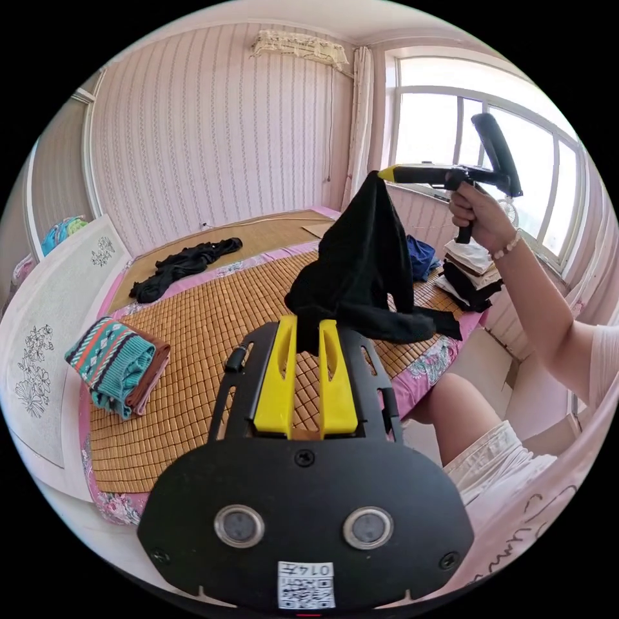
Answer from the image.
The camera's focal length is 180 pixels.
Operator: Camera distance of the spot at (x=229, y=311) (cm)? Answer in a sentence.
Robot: Relative to the camera, the spot at (x=229, y=311) sits at a depth of 79.7cm.
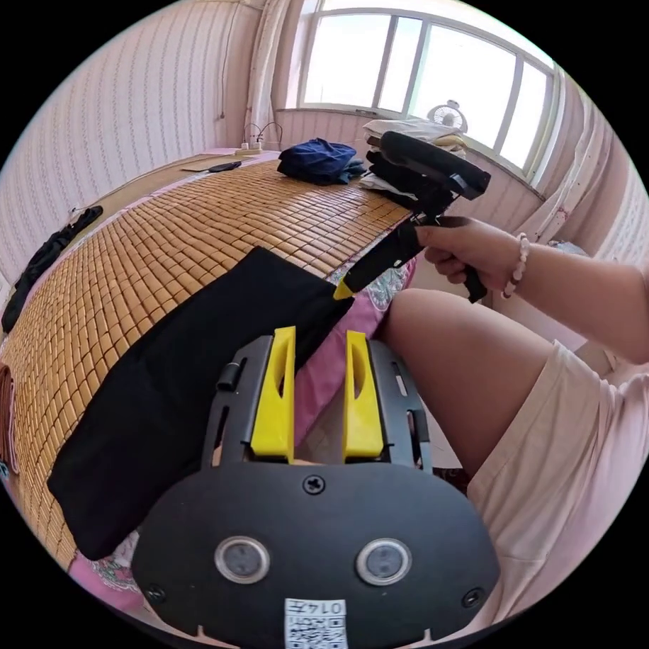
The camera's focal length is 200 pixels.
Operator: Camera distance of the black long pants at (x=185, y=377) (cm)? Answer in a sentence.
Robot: Relative to the camera, the black long pants at (x=185, y=377) sits at a depth of 21.1cm.
